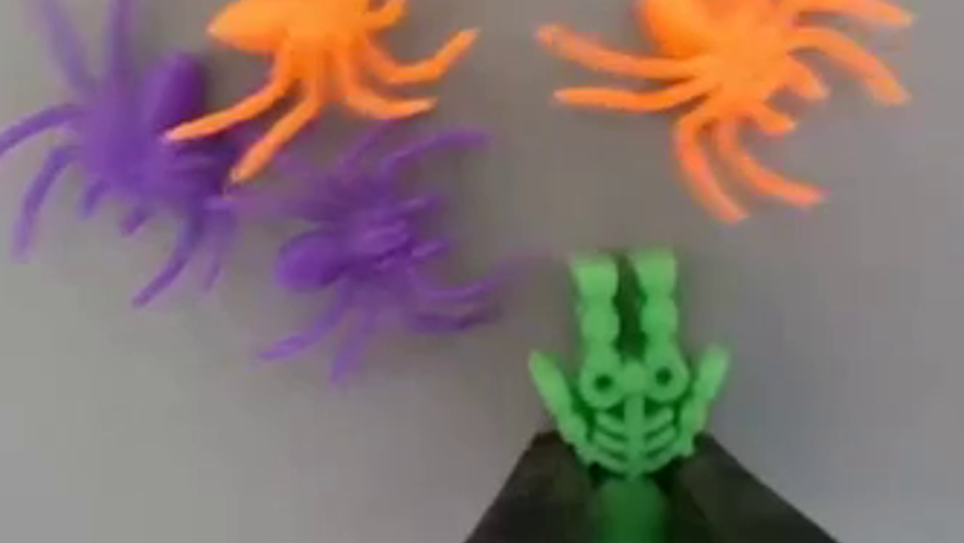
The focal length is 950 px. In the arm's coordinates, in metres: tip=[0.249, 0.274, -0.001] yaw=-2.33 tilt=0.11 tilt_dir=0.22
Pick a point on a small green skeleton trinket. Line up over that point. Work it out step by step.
Small green skeleton trinket: at (631, 390)
Spot straight below the gripper: (641, 451)
Gap right in the picture ≈ -0.001 m
Gap up in the picture ≈ 0.014 m
Picture right, in the arm's axes = (cos(yaw), sin(yaw)) = (cos(-2.33), sin(-2.33)) = (-0.688, -0.725)
Picture up, in the arm's axes = (-sin(yaw), cos(yaw)) = (0.725, -0.688)
Move = gap right * picture right + gap up * picture up = -0.001 * (-0.688, -0.725) + 0.014 * (0.725, -0.688) = (0.011, -0.009) m
New position = tip + move = (0.249, 0.274) + (0.011, -0.009) = (0.260, 0.265) m
Distance to move = sqrt(0.011^2 + (-0.009)^2) = 0.014 m
Lined up before moving (within 0.02 m)? 0.014 < 0.02, so yes
